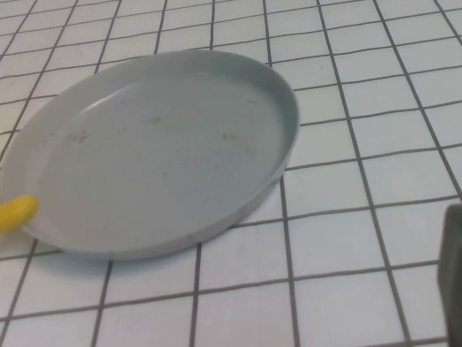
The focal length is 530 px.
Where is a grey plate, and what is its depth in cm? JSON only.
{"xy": [158, 152], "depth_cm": 36.0}
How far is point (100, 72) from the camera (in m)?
0.414
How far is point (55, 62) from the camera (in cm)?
47.5
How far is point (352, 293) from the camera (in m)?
0.260
